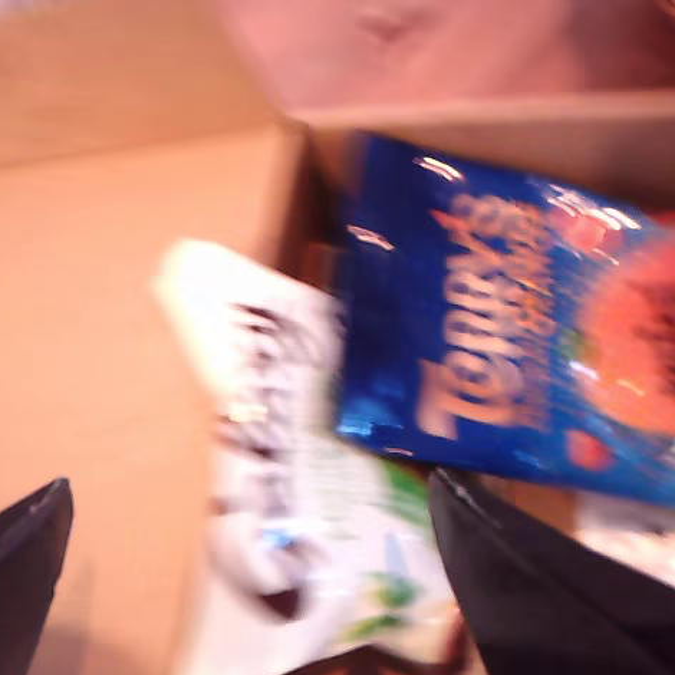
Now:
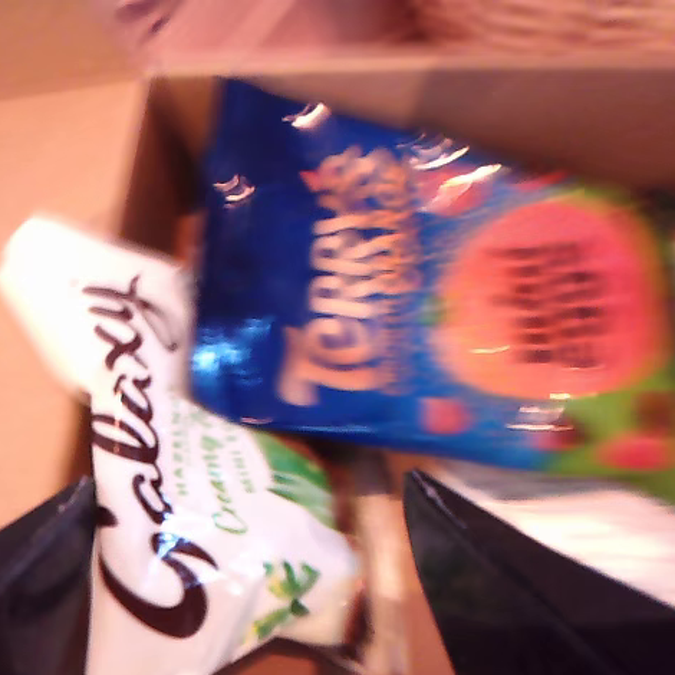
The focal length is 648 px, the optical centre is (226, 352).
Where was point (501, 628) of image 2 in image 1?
on the gripper
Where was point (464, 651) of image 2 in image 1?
on the gripper
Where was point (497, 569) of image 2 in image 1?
on the gripper
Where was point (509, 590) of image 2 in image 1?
on the gripper
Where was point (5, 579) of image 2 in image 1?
on the gripper
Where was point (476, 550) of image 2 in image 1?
on the gripper
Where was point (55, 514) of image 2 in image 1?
on the gripper
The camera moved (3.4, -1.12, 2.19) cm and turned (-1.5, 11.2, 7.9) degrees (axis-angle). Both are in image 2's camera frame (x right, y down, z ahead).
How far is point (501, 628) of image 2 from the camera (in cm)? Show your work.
Same point in image 1: it moves with the camera, so can't triangulate
Depth ≈ 9.3 cm
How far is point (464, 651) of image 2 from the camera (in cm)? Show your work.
Same point in image 1: it moves with the camera, so can't triangulate
Depth ≈ 10.6 cm
